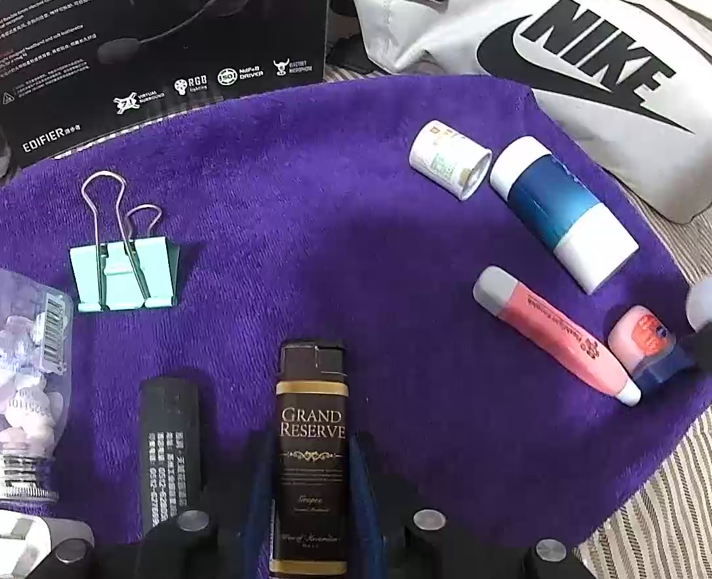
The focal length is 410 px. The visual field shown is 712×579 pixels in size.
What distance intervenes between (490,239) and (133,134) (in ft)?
0.550

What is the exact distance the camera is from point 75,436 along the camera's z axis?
0.109m

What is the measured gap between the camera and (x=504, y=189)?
0.185 m

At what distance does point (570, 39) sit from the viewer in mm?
180

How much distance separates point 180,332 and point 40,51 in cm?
17.8

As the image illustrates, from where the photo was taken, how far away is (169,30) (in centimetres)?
17.3

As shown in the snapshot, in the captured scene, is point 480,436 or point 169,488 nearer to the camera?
point 169,488

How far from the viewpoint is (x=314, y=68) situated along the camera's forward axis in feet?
0.784

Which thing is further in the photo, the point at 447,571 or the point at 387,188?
the point at 387,188

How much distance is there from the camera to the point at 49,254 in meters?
0.140

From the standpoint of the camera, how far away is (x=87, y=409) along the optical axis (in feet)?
0.378

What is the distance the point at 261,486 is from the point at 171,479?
0.033 m

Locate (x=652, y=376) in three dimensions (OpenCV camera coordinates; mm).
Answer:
(126, 31, 134)

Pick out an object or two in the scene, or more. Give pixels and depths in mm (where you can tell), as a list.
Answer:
- dark lighter [313,463]: 110 mm
- clear bottle [20,384]
- teal binder clip [125,275]: 133 mm
- purple towel [316,200]: 180 mm

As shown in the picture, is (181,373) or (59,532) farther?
(181,373)

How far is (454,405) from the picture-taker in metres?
0.136

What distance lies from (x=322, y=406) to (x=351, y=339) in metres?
0.032

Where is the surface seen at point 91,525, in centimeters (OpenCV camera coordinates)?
(-8.5, 7.5, 9.4)
